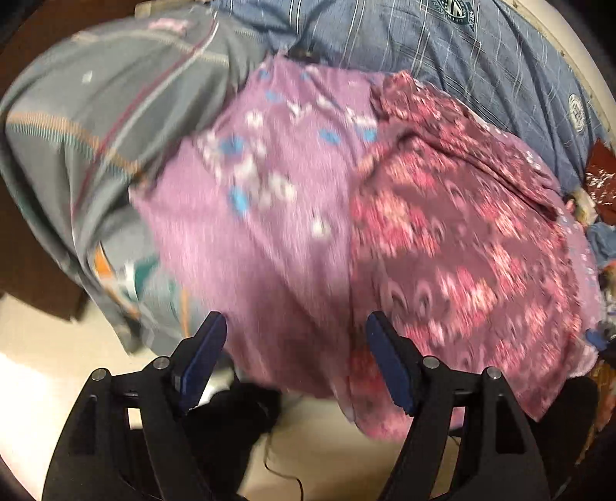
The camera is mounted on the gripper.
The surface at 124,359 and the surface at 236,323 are 23 inches apart.
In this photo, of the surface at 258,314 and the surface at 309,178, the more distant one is the surface at 309,178.
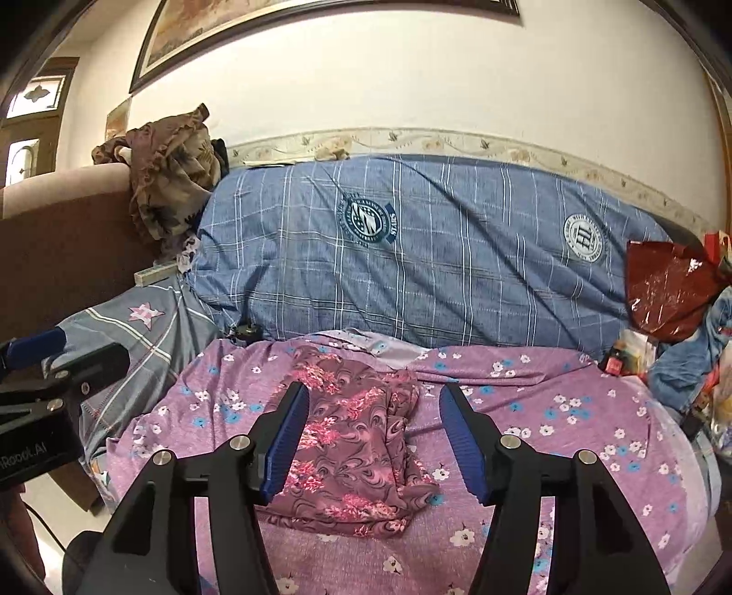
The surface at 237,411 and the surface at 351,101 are 38 inches apart.
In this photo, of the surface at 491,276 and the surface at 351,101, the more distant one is the surface at 351,101.
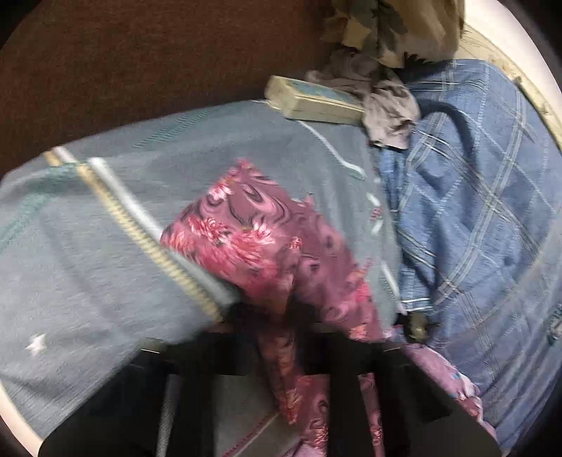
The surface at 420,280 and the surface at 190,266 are 12 inches apart.
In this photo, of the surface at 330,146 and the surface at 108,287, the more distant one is the surface at 330,146.
